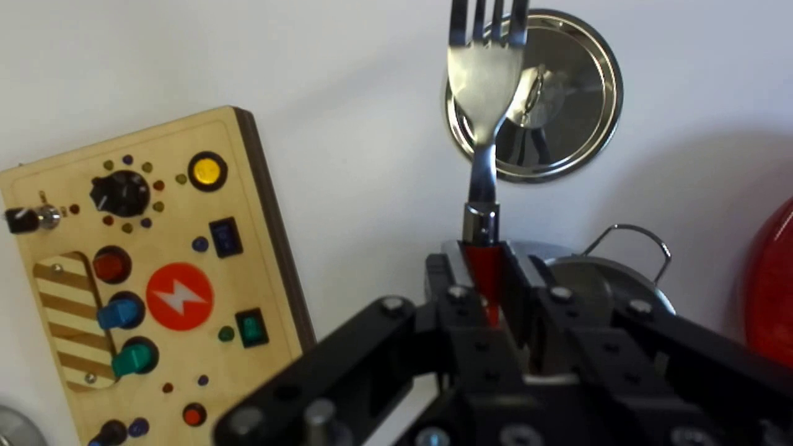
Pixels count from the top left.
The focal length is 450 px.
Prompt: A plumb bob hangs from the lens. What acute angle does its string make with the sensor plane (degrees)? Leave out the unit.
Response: 83

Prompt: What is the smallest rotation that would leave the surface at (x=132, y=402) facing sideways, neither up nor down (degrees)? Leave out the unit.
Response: 89

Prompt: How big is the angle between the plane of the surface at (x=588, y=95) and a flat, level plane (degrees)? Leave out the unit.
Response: 2

